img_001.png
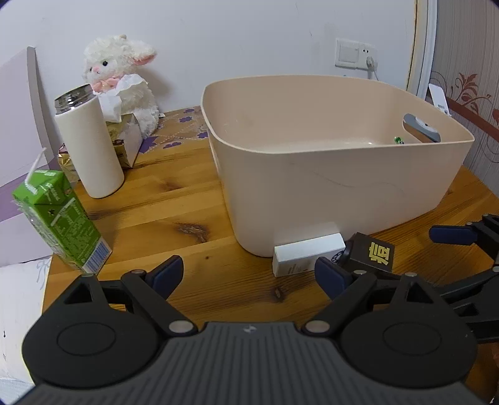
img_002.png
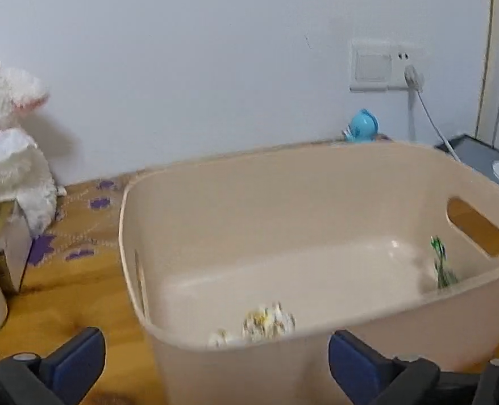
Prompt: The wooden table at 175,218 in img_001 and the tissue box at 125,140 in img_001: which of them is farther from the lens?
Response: The tissue box sits farther back.

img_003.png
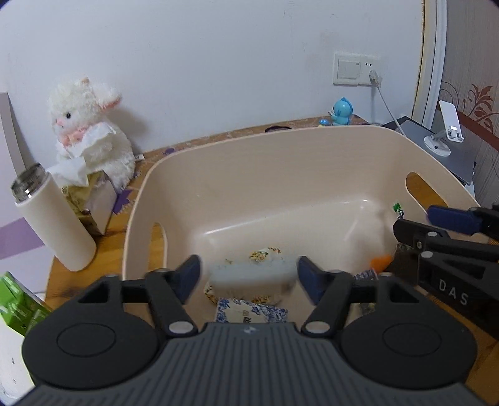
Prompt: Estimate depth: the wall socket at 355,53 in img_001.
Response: 55.8 cm or so.

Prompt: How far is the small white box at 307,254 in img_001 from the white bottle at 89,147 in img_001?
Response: Estimated: 28.2 cm.

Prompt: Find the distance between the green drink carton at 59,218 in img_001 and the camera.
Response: The green drink carton at 59,218 in img_001 sits about 14.8 cm away.

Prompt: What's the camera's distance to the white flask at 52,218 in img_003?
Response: Approximately 20.8 cm.

